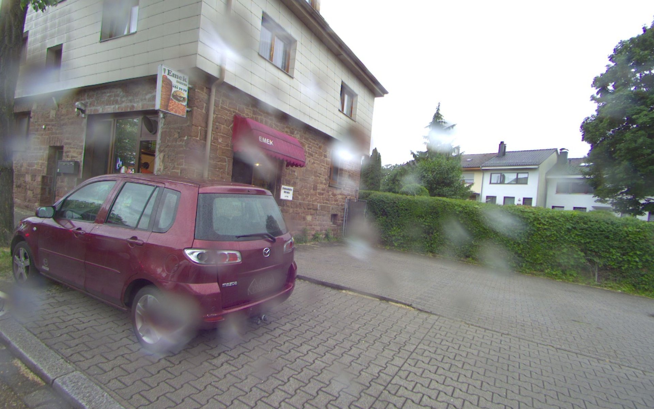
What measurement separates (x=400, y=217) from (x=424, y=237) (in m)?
1.17

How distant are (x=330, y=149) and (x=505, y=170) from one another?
109 ft

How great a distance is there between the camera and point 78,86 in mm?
9404

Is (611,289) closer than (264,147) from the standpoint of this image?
No

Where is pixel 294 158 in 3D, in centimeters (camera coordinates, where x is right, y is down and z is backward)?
(-97, -151, -954)

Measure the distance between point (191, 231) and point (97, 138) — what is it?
30.1 feet

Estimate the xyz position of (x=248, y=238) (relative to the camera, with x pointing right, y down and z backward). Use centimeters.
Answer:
(-75, 22, -315)

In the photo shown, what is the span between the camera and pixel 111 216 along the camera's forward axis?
11.2 feet

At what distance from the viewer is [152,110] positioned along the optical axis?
321 inches

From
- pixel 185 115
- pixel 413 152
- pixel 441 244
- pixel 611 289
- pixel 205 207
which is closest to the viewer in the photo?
pixel 205 207

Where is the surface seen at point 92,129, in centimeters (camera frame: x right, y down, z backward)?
(-679, -233, -967)

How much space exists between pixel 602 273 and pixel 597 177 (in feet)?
63.3

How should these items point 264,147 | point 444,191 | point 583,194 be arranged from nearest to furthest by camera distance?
1. point 264,147
2. point 444,191
3. point 583,194

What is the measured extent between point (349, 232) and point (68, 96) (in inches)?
410

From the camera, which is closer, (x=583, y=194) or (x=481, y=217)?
(x=481, y=217)

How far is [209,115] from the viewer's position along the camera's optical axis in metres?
7.72

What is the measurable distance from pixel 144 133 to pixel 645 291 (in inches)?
554

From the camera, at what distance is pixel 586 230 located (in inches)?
404

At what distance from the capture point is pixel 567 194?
3726 cm

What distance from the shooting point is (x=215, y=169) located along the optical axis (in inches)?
317

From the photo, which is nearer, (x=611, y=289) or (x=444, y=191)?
(x=611, y=289)

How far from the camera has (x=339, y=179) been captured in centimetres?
1410

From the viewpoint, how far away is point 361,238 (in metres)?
13.7
